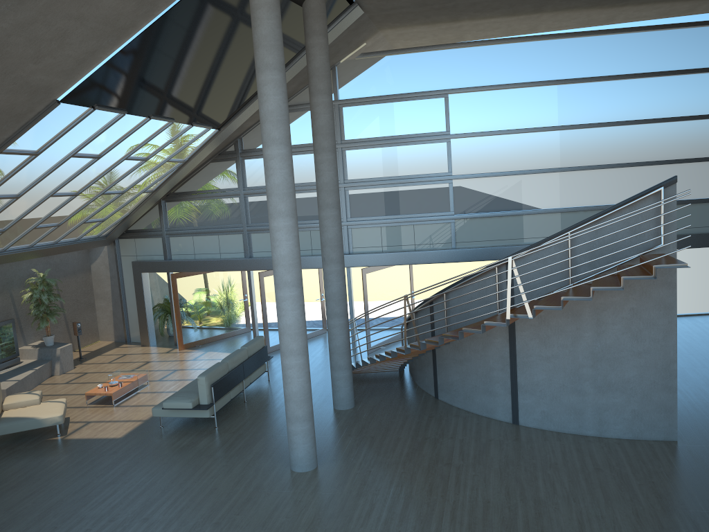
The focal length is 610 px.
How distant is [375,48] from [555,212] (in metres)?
5.61

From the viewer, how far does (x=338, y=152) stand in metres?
14.0

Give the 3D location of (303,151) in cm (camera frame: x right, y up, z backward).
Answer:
(-118, 266, -1425)

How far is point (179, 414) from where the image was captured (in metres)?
10.2

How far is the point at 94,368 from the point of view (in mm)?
14433

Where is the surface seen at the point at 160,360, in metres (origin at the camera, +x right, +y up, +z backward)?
(-4.67, -2.27, -14.76)

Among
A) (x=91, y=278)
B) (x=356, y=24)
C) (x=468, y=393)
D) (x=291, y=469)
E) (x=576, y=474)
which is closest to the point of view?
(x=576, y=474)

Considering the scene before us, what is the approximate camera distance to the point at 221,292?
1646 centimetres

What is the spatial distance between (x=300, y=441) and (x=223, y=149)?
8.64m

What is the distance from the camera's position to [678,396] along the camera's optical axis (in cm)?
1013

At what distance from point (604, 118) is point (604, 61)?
1176 millimetres

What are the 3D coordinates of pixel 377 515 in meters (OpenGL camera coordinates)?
(0.26, -2.89, -7.13)

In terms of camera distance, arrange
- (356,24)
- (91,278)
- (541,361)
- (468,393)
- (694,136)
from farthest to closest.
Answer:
(91,278), (694,136), (356,24), (468,393), (541,361)

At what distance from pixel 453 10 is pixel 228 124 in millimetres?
5142

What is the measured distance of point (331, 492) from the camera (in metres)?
7.73

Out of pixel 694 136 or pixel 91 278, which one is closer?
pixel 694 136

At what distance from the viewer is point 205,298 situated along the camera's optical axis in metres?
16.1

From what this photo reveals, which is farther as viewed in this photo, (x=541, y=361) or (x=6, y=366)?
(x=6, y=366)

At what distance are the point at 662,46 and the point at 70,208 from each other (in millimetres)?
12831

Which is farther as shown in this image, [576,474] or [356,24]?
[356,24]

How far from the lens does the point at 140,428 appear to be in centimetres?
1041

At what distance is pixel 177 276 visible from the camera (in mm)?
15448

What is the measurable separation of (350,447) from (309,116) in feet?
26.3
